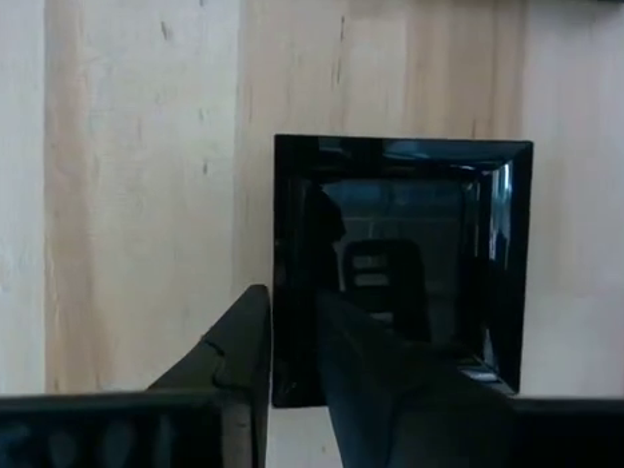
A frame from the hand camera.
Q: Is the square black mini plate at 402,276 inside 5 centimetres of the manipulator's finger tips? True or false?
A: True
